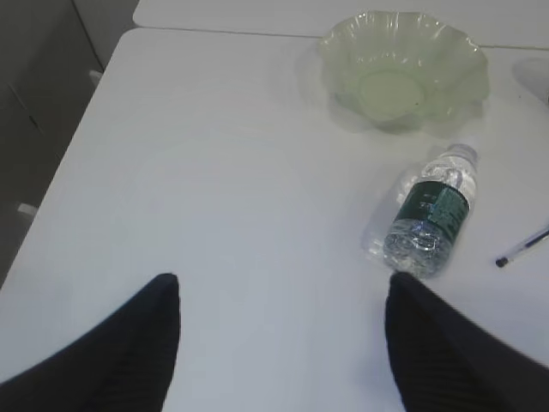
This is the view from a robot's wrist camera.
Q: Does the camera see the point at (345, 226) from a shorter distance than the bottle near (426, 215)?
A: no
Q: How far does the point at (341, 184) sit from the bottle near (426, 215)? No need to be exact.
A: approximately 12 centimetres
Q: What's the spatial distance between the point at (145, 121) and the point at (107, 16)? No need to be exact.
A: approximately 89 centimetres
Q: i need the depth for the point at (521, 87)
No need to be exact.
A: approximately 58 centimetres
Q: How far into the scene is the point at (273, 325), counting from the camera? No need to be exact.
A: approximately 40 centimetres
